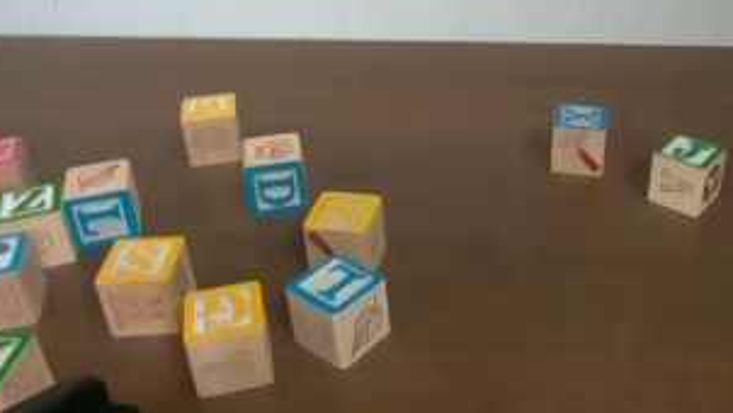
So how far is point (x=137, y=23) from point (x=688, y=61)? (in cm)
44.2cm

So how far is point (x=481, y=297) from point (x=547, y=13)? (in cm)
31.4cm

So how far is point (x=251, y=278) from point (x=518, y=193)? (in cm)
15.1cm

Which is farther away in this picture, point (x=518, y=193) or point (x=702, y=336)?
point (x=518, y=193)

How far off is point (x=688, y=61) from whoever took this picture? (in cm)
56.8cm

Of point (x=547, y=13) and point (x=481, y=297), which sits deeper in the scene?
point (x=547, y=13)

How much distance separates the camera from point (x=251, y=278)? (in cm)
40.1cm

